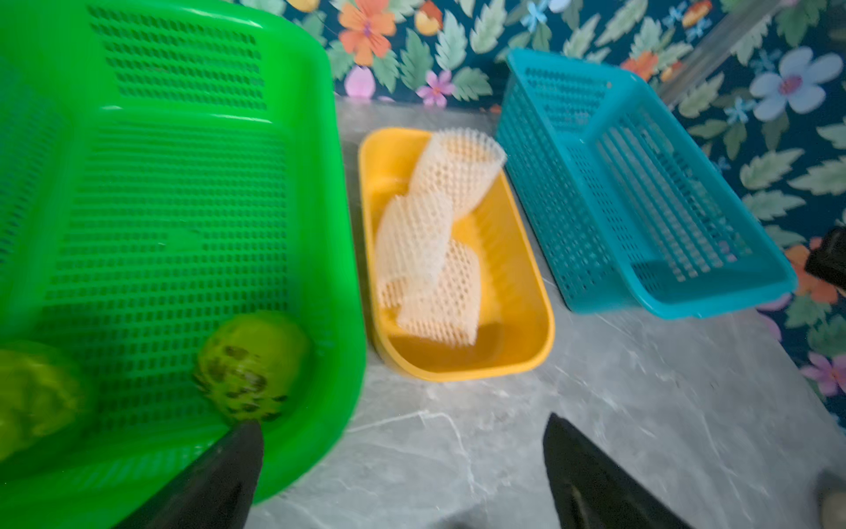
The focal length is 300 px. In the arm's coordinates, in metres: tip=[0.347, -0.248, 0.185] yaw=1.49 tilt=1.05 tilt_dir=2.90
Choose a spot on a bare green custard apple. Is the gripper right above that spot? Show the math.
Bare green custard apple: pixel (251, 359)
Going straight down, the gripper lands at: (349, 451)
Offset right in the picture: about -0.070 m
Offset up in the picture: about 0.040 m
Picture right, in the arm's axes = (cos(yaw), sin(yaw)) = (cos(1.49), sin(1.49)) = (0.081, 0.997)
Picture up, in the arm's axes = (-sin(yaw), cos(yaw)) = (-0.997, 0.081)
Move = offset right * picture right + offset up * picture up = -0.070 * (0.081, 0.997) + 0.040 * (-0.997, 0.081) = (-0.046, -0.067) m
Target = tip + move = (0.347, -0.248) + (-0.046, -0.067) = (0.301, -0.315) m
Distance to move = sqrt((-0.046)^2 + (-0.067)^2) = 0.081 m
Lined up (within 0.02 m)? 0.081 >= 0.02, so no
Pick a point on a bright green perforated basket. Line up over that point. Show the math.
Bright green perforated basket: pixel (174, 214)
Going straight down, the gripper lands at: (349, 451)
Offset right in the picture: about -0.181 m
Offset up in the picture: about 0.176 m
Picture right, in the arm's axes = (cos(yaw), sin(yaw)) = (cos(1.49), sin(1.49)) = (0.081, 0.997)
Picture up, in the arm's axes = (-sin(yaw), cos(yaw)) = (-0.997, 0.081)
Move = offset right * picture right + offset up * picture up = -0.181 * (0.081, 0.997) + 0.176 * (-0.997, 0.081) = (-0.190, -0.166) m
Target = tip + move = (0.347, -0.248) + (-0.190, -0.166) = (0.157, -0.414) m
Distance to move = sqrt((-0.190)^2 + (-0.166)^2) = 0.252 m
Lined up before moving (within 0.02 m)? 0.252 >= 0.02, so no
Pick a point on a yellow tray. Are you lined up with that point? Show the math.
Yellow tray: pixel (512, 346)
Going straight down, the gripper lands at: (349, 451)
Offset right in the picture: about 0.143 m
Offset up in the picture: about 0.082 m
Picture right, in the arm's axes = (cos(yaw), sin(yaw)) = (cos(1.49), sin(1.49)) = (0.081, 0.997)
Picture up, in the arm's axes = (-sin(yaw), cos(yaw)) = (-0.997, 0.081)
Move = offset right * picture right + offset up * picture up = 0.143 * (0.081, 0.997) + 0.082 * (-0.997, 0.081) = (-0.070, 0.149) m
Target = tip + move = (0.347, -0.248) + (-0.070, 0.149) = (0.277, -0.099) m
Distance to move = sqrt((-0.070)^2 + 0.149^2) = 0.165 m
Lined up (within 0.02 m)? 0.165 >= 0.02, so no
